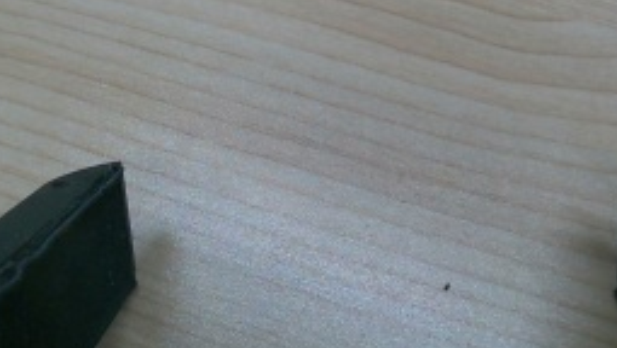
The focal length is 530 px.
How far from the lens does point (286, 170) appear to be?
10.8 cm

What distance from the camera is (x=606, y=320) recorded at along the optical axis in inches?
3.67

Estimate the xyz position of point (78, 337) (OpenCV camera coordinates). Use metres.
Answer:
(-0.031, 0.022, 0.072)

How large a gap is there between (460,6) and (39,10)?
0.10 meters

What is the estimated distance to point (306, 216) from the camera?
0.10m

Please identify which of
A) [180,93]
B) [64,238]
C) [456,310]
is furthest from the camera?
[180,93]

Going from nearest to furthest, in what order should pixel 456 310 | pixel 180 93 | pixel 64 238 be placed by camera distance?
pixel 64 238, pixel 456 310, pixel 180 93

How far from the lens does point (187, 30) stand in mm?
124

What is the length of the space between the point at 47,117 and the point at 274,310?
66 millimetres

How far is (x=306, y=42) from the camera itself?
12.1 cm

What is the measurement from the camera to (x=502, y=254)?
3.89 inches

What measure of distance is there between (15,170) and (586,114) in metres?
0.12

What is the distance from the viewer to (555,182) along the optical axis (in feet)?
0.34

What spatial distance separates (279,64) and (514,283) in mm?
67

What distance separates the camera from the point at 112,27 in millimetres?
125

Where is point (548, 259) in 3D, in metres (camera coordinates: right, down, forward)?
(0.045, 0.016, 0.098)

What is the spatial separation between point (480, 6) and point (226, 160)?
71 millimetres

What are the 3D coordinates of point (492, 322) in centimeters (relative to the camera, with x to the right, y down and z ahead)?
(3.3, 2.7, 9.4)

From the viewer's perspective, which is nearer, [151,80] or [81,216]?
[81,216]

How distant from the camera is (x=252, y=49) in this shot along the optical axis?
0.396 ft

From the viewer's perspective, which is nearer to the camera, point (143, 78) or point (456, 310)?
point (456, 310)

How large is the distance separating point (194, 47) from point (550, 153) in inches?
3.22

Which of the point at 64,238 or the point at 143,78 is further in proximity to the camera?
the point at 143,78
